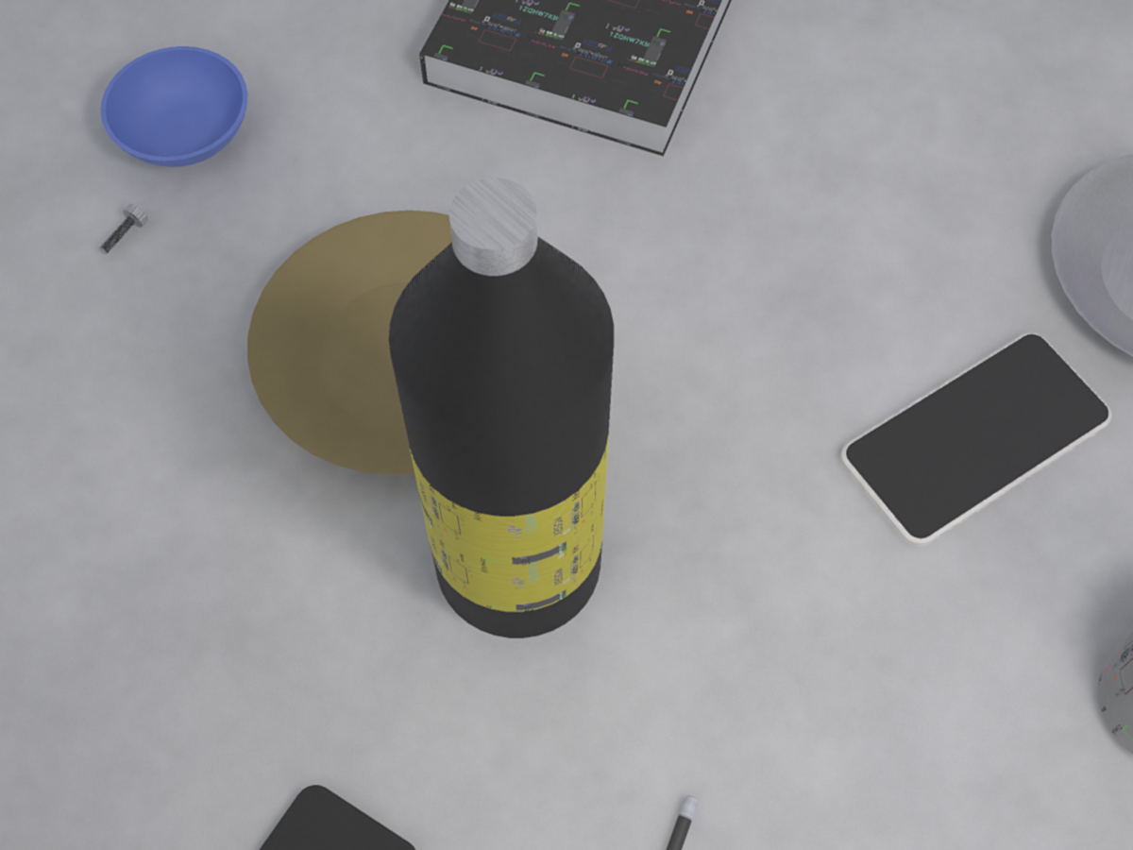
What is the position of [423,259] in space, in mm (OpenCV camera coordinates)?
(-83, -97, 849)

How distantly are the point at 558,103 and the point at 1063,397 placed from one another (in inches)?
13.59

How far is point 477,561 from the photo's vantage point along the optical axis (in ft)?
2.188

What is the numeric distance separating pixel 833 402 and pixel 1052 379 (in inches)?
4.84

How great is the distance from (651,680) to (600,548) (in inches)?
2.97

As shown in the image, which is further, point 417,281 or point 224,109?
point 224,109

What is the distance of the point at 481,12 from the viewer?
91.2cm

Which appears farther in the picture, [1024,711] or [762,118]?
[762,118]

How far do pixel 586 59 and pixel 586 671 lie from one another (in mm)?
382

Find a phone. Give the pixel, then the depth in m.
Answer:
(974, 438), 0.797 m

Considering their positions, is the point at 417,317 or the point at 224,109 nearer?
the point at 417,317

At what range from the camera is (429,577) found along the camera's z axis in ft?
2.520

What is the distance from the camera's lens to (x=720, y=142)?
2.958 feet

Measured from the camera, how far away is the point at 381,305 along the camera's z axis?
84.1 centimetres

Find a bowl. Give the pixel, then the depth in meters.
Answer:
(175,106), 0.909 meters

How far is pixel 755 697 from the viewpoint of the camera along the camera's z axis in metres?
0.738

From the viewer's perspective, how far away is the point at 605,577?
0.768 metres

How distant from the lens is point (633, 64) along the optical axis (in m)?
0.893

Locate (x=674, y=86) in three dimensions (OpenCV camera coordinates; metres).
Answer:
(0.066, -0.206, 0.885)
